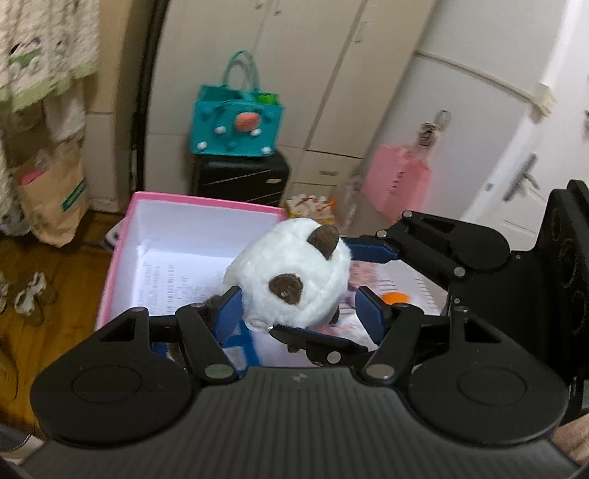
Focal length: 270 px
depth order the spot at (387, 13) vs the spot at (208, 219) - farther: The spot at (387, 13).
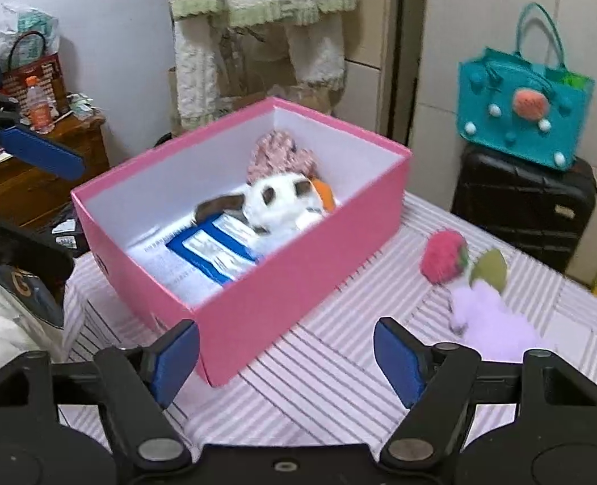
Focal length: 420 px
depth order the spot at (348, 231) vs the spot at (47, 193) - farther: The spot at (47, 193).
